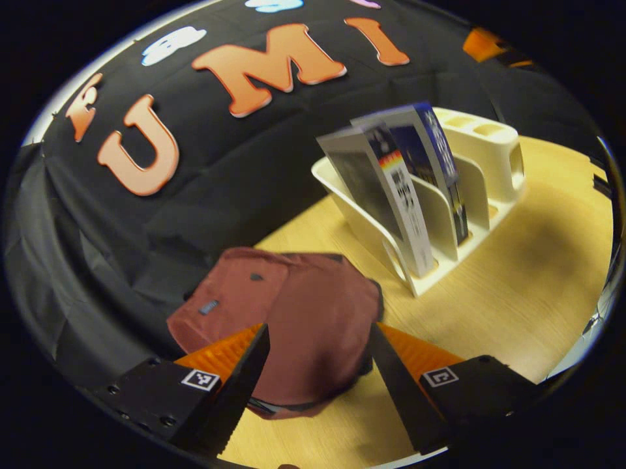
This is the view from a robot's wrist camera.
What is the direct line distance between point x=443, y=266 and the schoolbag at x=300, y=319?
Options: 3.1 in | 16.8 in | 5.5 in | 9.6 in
9.6 in
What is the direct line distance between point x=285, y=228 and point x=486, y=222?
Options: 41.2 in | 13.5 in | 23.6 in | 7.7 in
23.6 in
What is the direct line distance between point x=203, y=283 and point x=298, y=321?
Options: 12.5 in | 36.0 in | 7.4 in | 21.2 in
12.5 in
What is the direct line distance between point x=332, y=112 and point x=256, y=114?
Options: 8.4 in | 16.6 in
8.4 in
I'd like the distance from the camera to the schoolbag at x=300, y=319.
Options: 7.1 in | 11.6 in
11.6 in
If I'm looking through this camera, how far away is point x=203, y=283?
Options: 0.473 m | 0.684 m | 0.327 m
0.473 m
